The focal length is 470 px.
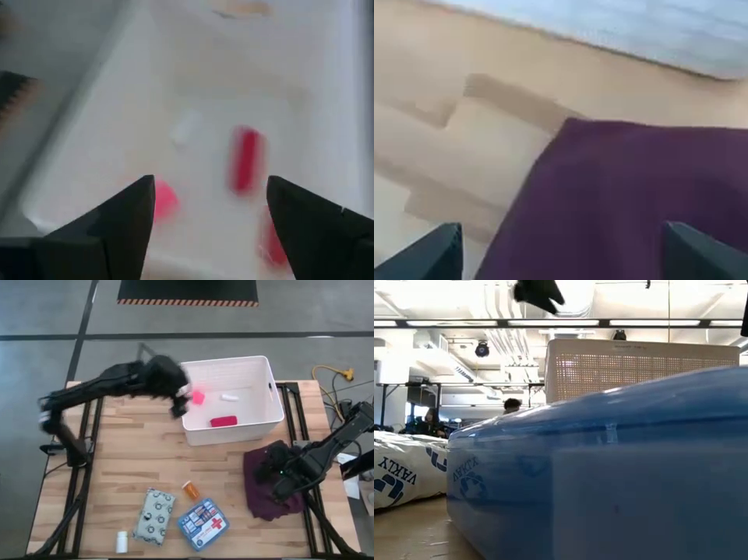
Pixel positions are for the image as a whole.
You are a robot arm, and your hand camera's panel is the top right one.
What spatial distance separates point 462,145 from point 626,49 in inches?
4.71

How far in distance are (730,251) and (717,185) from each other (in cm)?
11.1

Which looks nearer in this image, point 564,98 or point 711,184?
point 711,184

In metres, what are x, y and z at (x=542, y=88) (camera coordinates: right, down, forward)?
(-0.012, -0.033, 0.304)

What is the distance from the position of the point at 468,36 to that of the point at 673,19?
136 mm

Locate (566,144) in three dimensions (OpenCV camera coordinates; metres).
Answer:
(0.002, 0.003, 0.249)

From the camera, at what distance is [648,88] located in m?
0.30

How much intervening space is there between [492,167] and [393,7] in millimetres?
134

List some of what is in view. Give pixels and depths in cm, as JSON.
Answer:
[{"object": "maroon cloth", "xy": [586, 257], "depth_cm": 20.4}]

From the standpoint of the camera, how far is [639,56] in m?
0.30

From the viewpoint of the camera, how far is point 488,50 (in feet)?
1.02

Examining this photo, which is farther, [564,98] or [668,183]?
[564,98]

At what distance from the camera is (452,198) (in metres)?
0.28

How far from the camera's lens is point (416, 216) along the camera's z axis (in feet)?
0.92

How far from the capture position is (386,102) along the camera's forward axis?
30.2cm

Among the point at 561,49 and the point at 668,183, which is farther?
the point at 561,49

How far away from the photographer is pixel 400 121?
298mm

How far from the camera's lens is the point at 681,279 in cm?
10.0
